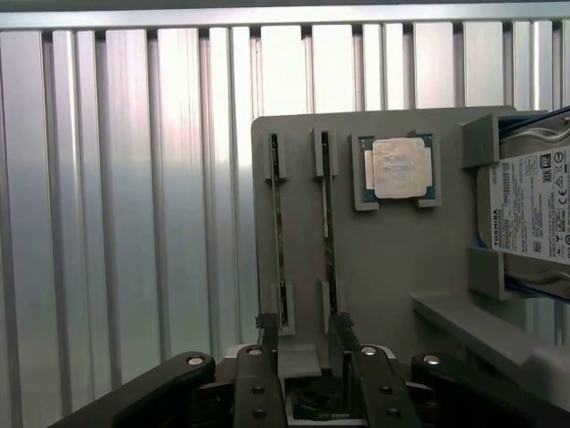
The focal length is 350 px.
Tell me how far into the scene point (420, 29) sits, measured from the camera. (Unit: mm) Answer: That's 273 mm.
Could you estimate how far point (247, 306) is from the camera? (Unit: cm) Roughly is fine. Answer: About 28 cm.
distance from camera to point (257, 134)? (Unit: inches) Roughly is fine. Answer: It's about 10 in away.
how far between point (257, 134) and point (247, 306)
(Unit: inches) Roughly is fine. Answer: About 5 in.
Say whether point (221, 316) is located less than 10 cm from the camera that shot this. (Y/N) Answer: N
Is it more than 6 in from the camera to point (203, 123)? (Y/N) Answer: Y
